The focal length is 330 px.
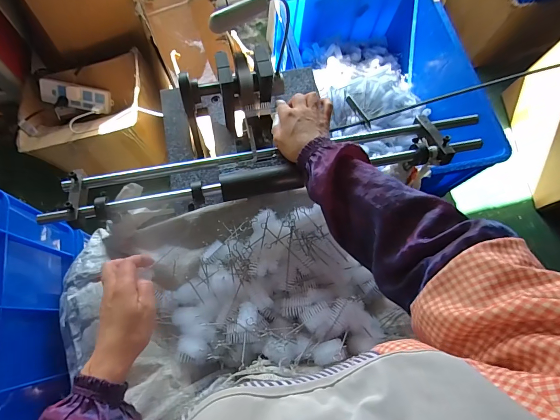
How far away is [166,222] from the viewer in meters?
0.54

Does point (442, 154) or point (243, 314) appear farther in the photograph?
point (442, 154)

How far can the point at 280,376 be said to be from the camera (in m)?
0.40

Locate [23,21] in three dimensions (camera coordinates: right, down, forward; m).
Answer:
(-0.926, -0.680, 1.116)

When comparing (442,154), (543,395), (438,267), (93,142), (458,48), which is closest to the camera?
(543,395)

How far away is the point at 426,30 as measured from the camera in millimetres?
912

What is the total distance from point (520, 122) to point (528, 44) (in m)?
0.27

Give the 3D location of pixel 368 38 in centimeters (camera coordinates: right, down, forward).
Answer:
(27.7, -54.4, 109.1)

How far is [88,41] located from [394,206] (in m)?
1.18

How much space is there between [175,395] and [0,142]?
1.43 metres

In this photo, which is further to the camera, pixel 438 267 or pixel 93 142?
pixel 93 142

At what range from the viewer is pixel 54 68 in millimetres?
1275

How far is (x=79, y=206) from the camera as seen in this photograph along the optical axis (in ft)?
1.48

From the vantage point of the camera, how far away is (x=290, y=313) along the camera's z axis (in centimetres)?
47.1

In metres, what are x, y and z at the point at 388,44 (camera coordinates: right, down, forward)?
(0.337, -0.521, 1.084)

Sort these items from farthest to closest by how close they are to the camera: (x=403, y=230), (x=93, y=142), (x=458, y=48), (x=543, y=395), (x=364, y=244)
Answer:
(x=93, y=142) > (x=458, y=48) > (x=364, y=244) > (x=403, y=230) > (x=543, y=395)

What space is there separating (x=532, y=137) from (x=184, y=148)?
126.1 cm

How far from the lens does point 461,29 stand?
140.9 centimetres

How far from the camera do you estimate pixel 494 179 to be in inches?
56.46

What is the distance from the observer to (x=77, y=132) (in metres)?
1.04

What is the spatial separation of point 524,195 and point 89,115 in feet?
5.26

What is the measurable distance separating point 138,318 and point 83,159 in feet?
3.02
